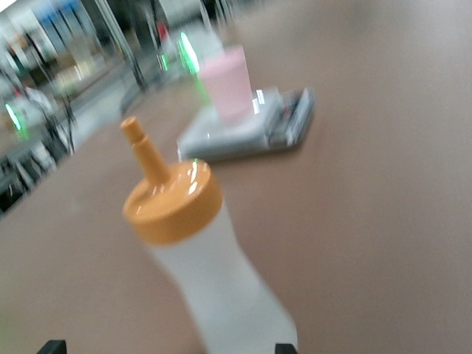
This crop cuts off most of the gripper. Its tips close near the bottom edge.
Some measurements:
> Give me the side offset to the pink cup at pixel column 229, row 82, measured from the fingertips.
That's 6.0 cm right.
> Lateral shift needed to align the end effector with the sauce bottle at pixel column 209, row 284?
About 1.9 cm right.
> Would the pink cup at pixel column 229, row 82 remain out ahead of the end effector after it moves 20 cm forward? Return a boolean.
True
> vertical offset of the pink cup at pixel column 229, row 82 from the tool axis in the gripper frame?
Go 21.7 cm up.
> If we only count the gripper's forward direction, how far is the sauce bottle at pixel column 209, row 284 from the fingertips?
Approx. 4.2 cm.
